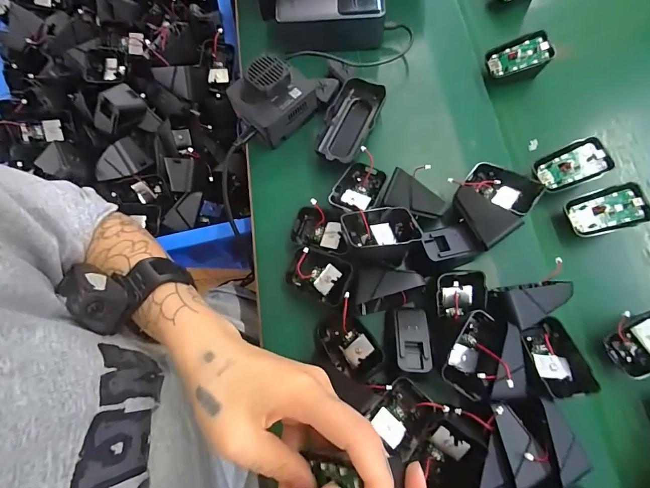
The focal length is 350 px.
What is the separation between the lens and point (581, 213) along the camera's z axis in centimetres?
36.2

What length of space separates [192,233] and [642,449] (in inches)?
19.58

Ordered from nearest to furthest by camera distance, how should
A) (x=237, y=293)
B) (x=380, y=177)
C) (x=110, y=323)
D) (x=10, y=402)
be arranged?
(x=10, y=402) → (x=110, y=323) → (x=380, y=177) → (x=237, y=293)

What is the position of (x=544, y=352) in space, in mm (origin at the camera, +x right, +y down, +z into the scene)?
(201, 99, 319)

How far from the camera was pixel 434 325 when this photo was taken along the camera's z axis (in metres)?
0.34

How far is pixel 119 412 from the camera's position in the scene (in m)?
0.22

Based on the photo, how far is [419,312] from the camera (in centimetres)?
33.3

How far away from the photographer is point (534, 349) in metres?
0.32

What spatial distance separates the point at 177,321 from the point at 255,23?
1.421 feet

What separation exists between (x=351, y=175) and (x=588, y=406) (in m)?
0.32

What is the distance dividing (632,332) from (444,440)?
0.21 metres

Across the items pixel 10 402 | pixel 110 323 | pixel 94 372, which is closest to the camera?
pixel 10 402

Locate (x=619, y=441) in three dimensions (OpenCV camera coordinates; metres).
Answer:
(0.263, 0.177, 0.312)

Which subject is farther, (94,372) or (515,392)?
(515,392)

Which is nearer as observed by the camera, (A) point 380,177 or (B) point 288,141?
(A) point 380,177

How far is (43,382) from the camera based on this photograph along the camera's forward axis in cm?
18.0

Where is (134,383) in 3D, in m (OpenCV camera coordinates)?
(-0.130, 0.095, 0.238)

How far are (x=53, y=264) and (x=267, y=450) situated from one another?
0.20 meters

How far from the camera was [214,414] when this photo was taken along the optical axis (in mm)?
200

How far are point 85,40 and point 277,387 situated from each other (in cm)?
53.7

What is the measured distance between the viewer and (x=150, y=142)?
46.4 cm

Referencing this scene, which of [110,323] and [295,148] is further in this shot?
[295,148]

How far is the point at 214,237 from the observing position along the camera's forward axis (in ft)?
1.39
